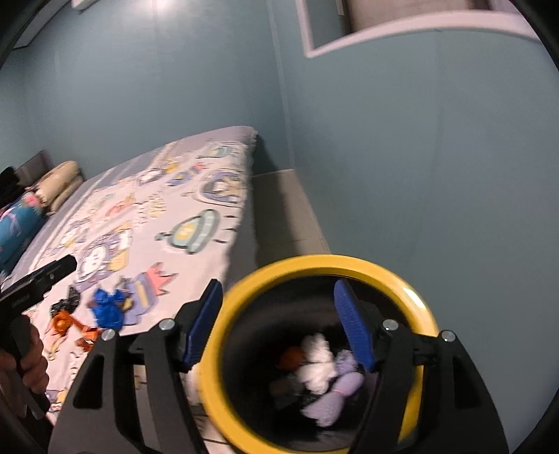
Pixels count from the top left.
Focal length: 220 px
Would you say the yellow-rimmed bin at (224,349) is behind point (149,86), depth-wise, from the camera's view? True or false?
False
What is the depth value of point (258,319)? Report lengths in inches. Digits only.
11.0
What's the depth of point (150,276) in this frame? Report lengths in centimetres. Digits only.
39.1
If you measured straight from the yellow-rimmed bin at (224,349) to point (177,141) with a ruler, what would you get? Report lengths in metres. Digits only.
1.651
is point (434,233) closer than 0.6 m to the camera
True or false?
True
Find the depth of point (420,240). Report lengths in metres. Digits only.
0.309
